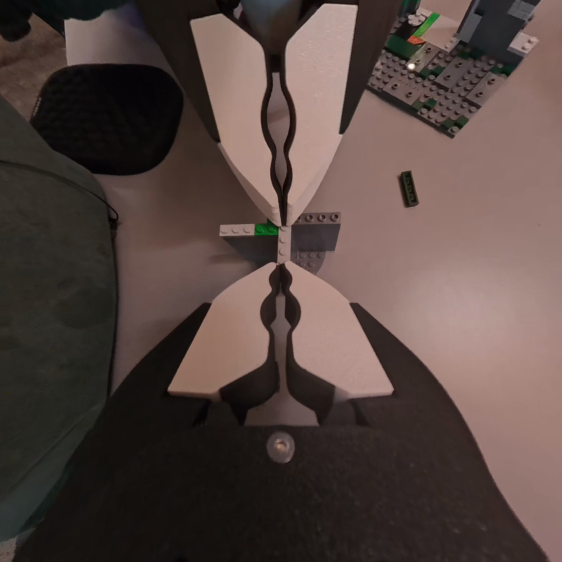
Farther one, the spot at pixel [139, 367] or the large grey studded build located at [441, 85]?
The large grey studded build located at [441, 85].
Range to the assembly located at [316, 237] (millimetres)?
Roughly 178 millimetres.
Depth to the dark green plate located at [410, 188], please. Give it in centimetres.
Roughly 20.7 centimetres.
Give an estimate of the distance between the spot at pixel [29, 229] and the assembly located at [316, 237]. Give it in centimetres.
Roughly 20.7 centimetres.
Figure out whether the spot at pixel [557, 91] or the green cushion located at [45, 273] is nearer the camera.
The green cushion located at [45, 273].
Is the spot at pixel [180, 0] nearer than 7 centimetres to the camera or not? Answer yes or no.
No.
